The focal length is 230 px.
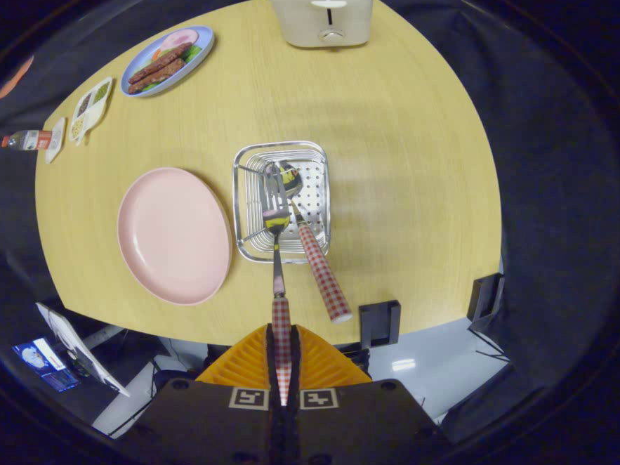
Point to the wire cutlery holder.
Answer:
(251, 205)

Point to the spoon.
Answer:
(314, 258)

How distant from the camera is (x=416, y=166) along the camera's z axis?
0.814 feet

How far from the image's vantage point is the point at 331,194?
25.8 cm

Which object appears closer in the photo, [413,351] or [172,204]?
[172,204]

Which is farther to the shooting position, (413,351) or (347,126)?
(413,351)

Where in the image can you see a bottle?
[26,140]

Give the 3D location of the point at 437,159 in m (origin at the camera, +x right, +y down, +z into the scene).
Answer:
(0.166, -0.106, 0.244)

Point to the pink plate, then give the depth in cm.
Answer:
[173,233], 27.5 cm

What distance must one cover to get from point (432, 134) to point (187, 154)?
329 millimetres

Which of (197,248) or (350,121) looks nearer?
(350,121)

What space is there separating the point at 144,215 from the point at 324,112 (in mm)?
301

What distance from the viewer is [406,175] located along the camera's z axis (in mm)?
251

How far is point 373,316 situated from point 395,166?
0.713 ft

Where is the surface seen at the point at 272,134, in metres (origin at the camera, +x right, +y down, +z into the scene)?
(-0.044, -0.137, 0.249)

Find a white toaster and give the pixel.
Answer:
(321, 8)

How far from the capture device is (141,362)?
860 mm

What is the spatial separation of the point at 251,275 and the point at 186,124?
0.261 meters

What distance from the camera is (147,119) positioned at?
0.245 m

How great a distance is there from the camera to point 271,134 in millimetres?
249

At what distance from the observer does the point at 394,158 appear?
0.248m

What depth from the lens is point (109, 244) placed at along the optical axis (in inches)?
11.46

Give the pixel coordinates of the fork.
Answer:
[276, 254]
